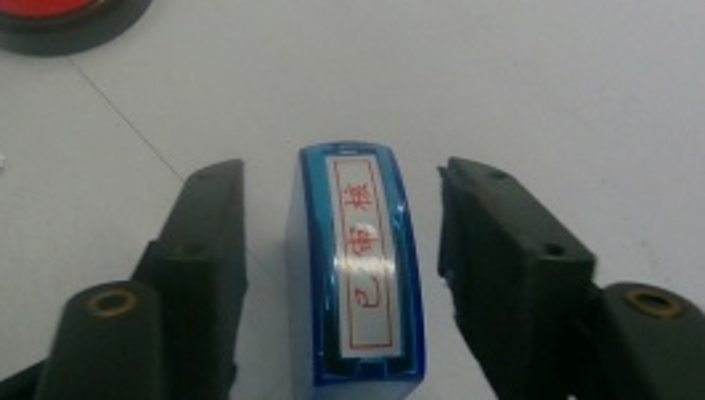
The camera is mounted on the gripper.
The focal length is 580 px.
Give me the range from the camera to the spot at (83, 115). Approximately 172 mm
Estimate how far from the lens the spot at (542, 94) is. Approximately 197 mm
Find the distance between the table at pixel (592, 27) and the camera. Approximately 212 mm
